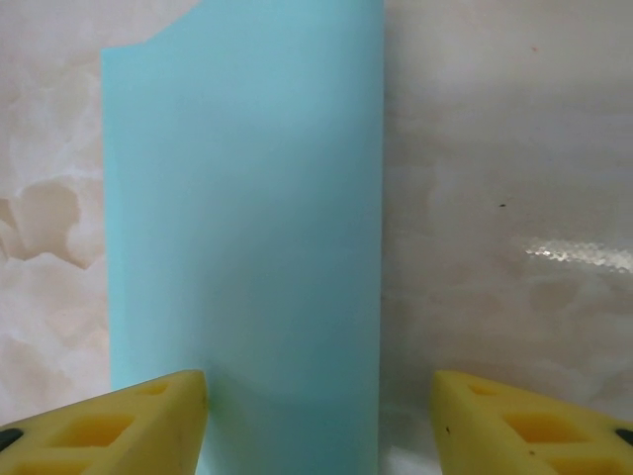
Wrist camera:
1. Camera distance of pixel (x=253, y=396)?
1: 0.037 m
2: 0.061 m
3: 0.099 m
3: 0.099 m
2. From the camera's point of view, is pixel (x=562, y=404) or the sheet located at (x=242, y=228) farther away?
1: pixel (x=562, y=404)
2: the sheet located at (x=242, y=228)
2: the sheet located at (x=242, y=228)
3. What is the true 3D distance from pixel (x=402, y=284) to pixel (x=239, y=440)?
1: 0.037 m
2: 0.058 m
2: 0.058 m
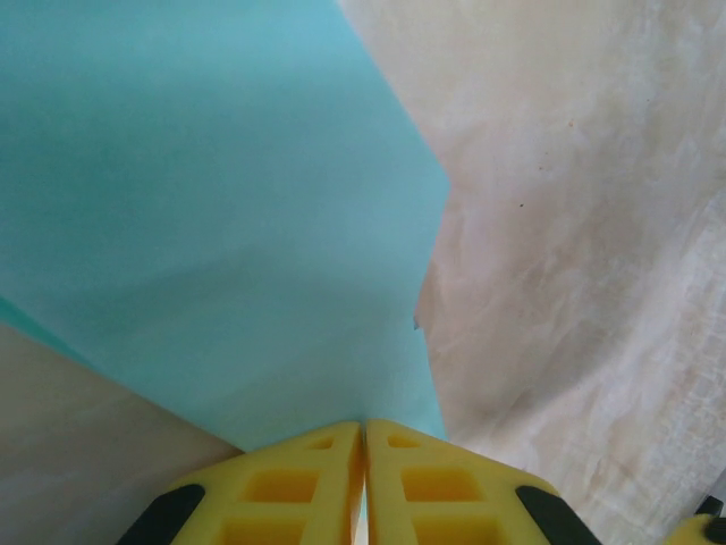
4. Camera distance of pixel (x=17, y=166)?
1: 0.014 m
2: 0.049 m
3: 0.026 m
2: 0.049 m
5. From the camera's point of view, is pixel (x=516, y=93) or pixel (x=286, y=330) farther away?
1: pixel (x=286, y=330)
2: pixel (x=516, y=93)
2: pixel (x=516, y=93)
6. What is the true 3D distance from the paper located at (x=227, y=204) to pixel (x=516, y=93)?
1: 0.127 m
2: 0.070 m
2: 0.070 m
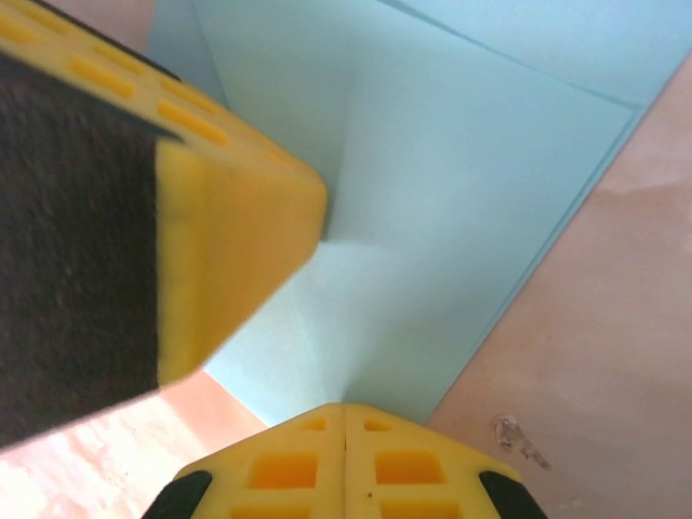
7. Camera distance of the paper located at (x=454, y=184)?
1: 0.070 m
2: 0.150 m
1: 0.070 m
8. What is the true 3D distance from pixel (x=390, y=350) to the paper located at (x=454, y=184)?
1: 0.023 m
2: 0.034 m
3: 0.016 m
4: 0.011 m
2: 0.034 m
